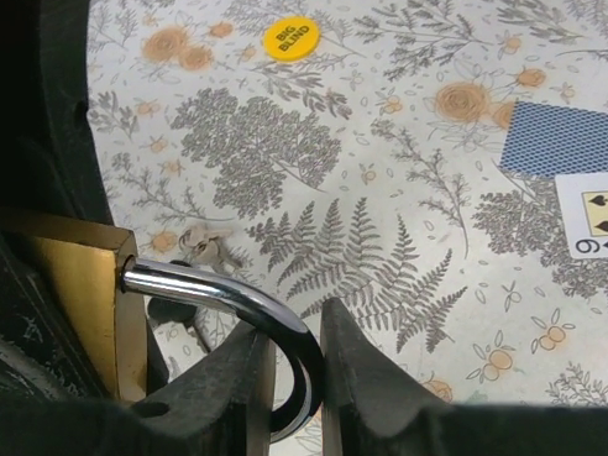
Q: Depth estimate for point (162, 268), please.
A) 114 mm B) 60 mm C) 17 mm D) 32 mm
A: A
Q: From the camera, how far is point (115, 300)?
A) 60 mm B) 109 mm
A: B
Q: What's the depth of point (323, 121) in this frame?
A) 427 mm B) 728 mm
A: A
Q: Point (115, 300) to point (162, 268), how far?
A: 12 mm
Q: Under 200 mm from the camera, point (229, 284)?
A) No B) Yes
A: B
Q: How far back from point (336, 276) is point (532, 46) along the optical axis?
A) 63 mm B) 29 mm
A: A
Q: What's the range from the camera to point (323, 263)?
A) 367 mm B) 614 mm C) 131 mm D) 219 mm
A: A
